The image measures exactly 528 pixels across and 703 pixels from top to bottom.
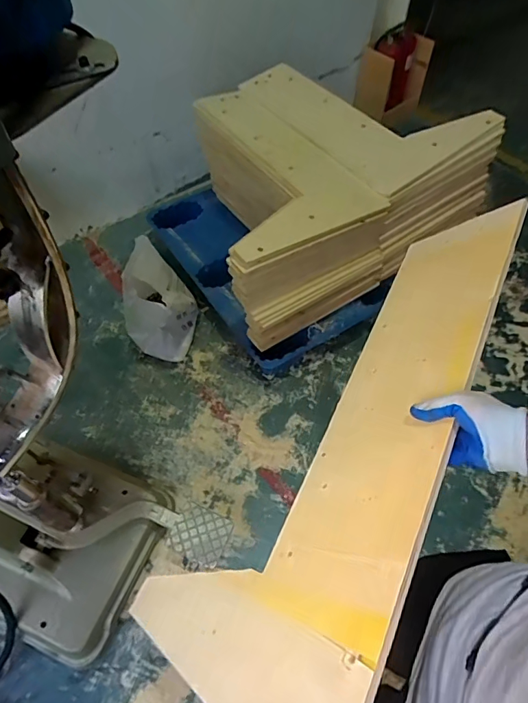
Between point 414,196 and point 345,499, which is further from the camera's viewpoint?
point 414,196

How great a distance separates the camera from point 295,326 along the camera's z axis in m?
1.604

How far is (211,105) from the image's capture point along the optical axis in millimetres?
1635

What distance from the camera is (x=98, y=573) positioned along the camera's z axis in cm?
126.8

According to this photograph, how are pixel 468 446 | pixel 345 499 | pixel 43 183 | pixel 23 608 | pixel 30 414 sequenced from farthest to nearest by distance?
pixel 43 183 > pixel 23 608 > pixel 345 499 > pixel 468 446 > pixel 30 414

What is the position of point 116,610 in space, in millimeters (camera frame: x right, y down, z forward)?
(-416, 734, 1278)

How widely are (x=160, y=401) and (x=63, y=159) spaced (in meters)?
1.113

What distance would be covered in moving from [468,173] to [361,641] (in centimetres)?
183.3

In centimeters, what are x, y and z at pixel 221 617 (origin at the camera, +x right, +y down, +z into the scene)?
(-5.9, 36.8, 62.4)

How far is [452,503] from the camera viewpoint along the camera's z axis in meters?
1.471

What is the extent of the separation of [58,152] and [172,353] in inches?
38.28

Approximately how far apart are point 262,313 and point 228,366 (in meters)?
0.392

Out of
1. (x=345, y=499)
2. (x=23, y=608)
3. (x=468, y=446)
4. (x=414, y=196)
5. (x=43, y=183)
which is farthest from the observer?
(x=43, y=183)

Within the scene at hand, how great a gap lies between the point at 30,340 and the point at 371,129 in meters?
1.479

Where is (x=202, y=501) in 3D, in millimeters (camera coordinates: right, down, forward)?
(-198, 485, 1457)

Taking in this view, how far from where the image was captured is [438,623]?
1.763 feet

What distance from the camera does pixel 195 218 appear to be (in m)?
2.026

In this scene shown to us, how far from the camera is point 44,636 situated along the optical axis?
1.183m

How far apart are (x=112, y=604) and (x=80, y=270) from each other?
1.404 metres

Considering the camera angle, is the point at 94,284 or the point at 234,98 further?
the point at 94,284

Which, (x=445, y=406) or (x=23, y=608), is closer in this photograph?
(x=445, y=406)

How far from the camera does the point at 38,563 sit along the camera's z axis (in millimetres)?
1207

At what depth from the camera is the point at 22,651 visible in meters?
1.234
